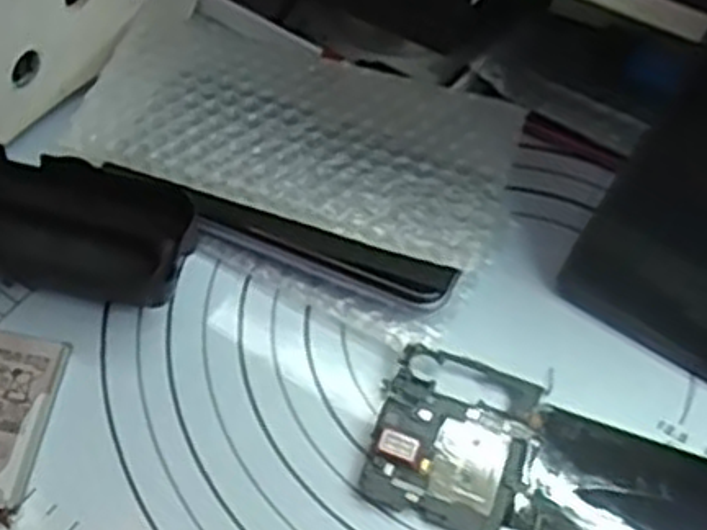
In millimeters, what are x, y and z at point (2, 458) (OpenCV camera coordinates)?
(-121, 67, 310)

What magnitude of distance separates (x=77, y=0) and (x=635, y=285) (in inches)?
9.52

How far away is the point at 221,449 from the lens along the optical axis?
33.4cm

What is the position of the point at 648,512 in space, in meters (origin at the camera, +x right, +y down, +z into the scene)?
(0.093, 0.084, 0.344)

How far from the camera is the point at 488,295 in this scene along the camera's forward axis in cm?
38.7

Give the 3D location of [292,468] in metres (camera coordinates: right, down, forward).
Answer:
(-0.023, 0.072, 0.333)

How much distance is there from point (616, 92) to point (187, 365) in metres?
0.21

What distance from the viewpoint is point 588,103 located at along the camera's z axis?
0.43 meters

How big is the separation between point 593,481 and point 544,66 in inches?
7.22

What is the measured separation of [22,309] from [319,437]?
0.12 m

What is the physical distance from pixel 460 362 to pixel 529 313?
0.04m

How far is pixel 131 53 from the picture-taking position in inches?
16.21

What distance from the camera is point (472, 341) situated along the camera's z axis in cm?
37.3

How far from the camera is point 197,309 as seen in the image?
0.37 metres

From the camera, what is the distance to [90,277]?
36.5 centimetres

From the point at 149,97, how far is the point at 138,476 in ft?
0.52

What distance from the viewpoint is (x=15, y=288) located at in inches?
14.14

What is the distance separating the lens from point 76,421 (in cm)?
32.7
